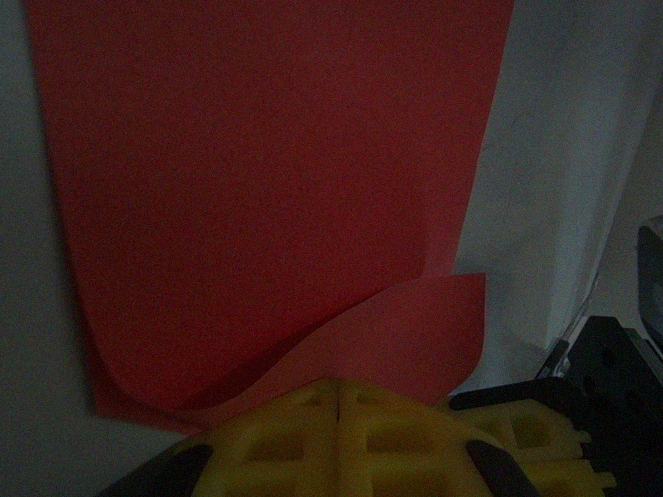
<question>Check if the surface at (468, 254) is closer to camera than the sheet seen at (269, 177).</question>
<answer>No.</answer>
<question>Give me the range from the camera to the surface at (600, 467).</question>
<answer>0.107 metres.</answer>
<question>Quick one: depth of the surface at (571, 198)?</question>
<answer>0.257 metres.</answer>
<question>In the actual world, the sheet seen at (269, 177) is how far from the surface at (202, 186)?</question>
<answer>0.012 metres.</answer>
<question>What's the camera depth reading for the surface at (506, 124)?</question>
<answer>0.133 metres.</answer>
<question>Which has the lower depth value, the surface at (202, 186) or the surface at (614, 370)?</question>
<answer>The surface at (202, 186).</answer>
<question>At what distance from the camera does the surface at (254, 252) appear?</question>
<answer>0.066 metres.</answer>
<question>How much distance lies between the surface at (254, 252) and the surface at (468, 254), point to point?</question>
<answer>0.097 metres.</answer>
